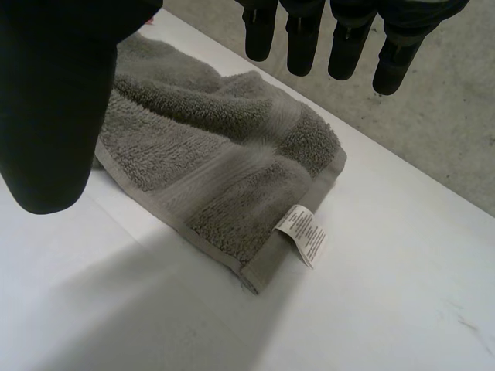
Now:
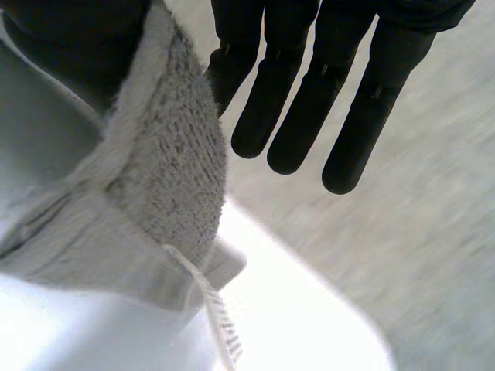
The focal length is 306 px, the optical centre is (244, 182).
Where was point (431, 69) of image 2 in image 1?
out of view
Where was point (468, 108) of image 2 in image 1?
out of view
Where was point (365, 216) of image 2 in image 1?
out of view
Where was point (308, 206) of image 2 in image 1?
[481, 149]
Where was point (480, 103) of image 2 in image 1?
out of view
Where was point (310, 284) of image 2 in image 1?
[491, 224]
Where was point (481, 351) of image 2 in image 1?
out of view
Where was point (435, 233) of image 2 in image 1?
out of view
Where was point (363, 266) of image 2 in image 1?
out of view
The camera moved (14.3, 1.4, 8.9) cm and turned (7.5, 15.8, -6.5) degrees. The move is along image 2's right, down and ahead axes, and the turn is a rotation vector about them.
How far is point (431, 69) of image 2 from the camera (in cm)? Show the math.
In image 1: out of view, so can't triangulate
Estimated depth ~ 44.6 cm
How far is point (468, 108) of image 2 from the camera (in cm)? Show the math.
In image 1: out of view, so can't triangulate
Estimated depth ~ 44.1 cm
